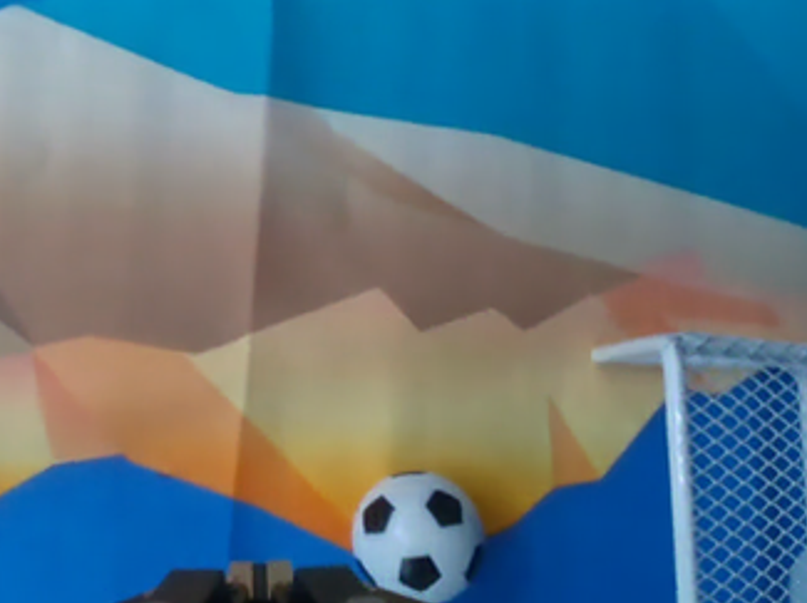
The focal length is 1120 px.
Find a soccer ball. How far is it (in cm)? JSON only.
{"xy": [418, 534], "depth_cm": 27.6}
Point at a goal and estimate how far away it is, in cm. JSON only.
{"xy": [758, 507], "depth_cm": 31.1}
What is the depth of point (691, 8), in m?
0.34
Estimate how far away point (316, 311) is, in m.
0.31
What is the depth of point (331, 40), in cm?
32.8
